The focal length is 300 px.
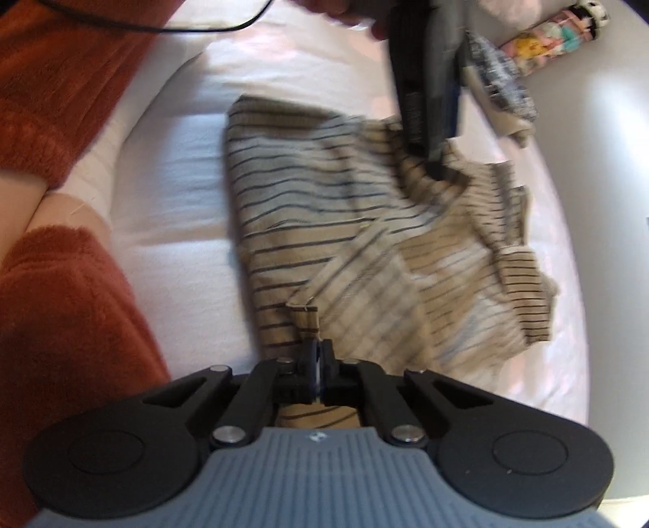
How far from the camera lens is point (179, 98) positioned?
0.680ft

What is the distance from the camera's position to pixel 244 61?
249 mm

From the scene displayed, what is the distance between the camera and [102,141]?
149mm

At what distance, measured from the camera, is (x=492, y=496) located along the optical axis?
35mm

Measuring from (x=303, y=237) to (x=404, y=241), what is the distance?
0.296 feet

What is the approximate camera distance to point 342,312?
19.6 cm

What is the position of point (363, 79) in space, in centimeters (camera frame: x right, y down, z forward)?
(5.7, -25.2, 33.6)

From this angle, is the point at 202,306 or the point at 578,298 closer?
the point at 202,306

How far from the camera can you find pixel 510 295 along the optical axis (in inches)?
14.34

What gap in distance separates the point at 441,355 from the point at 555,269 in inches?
26.12

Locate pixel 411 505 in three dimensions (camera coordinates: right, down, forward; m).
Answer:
(0.015, 0.037, 0.037)

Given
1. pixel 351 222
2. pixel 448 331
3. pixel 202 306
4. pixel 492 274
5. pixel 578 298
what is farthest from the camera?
pixel 578 298

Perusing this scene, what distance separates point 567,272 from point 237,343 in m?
1.01

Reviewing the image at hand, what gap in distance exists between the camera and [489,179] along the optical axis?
41.5 cm

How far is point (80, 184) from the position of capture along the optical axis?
133 millimetres

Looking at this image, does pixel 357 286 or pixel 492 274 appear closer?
pixel 357 286

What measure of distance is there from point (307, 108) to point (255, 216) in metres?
0.12

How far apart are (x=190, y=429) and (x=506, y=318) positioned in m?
0.40

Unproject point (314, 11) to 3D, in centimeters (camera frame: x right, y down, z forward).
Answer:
(-0.3, -17.0, 14.3)

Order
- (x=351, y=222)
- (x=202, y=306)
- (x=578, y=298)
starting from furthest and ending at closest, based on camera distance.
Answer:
(x=578, y=298) → (x=351, y=222) → (x=202, y=306)

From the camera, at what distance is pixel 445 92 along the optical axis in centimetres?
13.1

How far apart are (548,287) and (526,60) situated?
1926 millimetres
